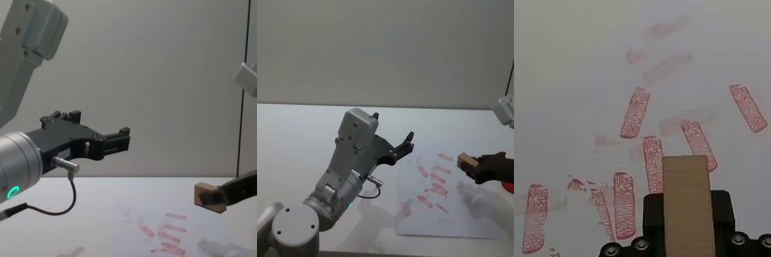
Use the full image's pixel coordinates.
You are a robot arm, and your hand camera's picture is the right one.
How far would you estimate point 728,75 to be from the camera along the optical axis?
300 millimetres

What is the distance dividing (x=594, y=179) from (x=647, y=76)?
82 mm

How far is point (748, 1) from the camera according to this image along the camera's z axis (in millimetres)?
326

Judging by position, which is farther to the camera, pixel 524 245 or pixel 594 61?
pixel 594 61

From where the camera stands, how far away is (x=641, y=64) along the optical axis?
31.2 centimetres

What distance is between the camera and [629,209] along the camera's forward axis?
0.880 feet

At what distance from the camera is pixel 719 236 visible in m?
0.153

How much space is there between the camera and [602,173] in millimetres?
281

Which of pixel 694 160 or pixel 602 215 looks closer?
pixel 694 160

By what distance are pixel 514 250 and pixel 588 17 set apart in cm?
17.8

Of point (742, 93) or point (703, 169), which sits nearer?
point (703, 169)

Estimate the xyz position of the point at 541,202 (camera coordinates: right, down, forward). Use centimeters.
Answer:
(-6.3, 4.6, 27.8)

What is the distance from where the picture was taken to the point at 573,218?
0.271 metres

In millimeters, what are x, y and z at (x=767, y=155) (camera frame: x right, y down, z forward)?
(80, 17, 271)

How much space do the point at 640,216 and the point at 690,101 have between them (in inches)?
3.35

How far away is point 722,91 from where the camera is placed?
29.5 cm

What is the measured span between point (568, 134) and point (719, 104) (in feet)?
0.344
